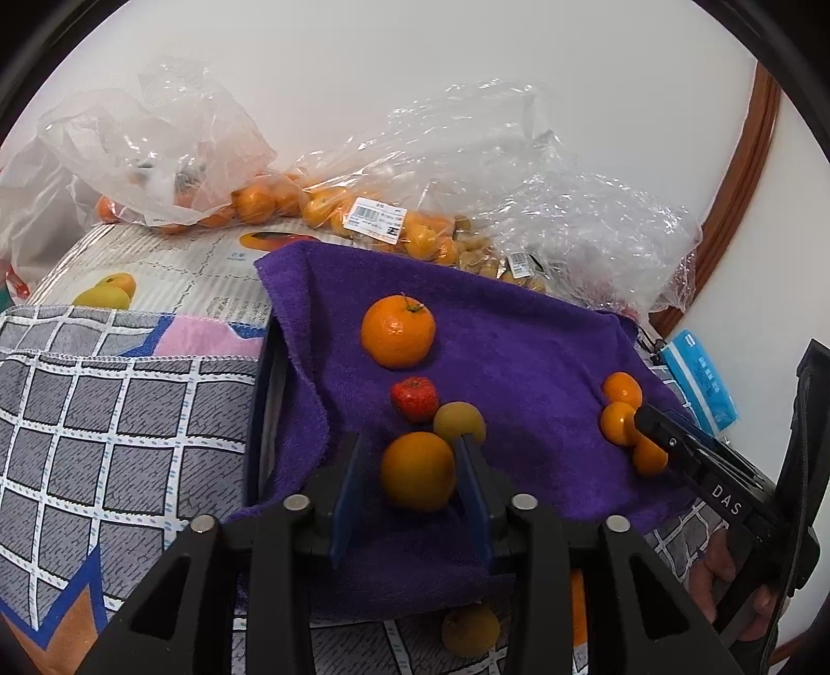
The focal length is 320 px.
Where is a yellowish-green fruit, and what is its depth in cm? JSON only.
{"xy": [459, 422], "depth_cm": 14.9}
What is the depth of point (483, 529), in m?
0.071
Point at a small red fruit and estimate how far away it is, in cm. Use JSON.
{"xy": [414, 399], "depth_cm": 15.2}
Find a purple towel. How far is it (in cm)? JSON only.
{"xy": [519, 353], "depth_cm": 24.3}
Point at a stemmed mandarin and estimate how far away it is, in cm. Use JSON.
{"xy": [398, 331], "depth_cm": 16.8}
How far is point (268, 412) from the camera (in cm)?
12.1
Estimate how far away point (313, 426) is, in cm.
12.9
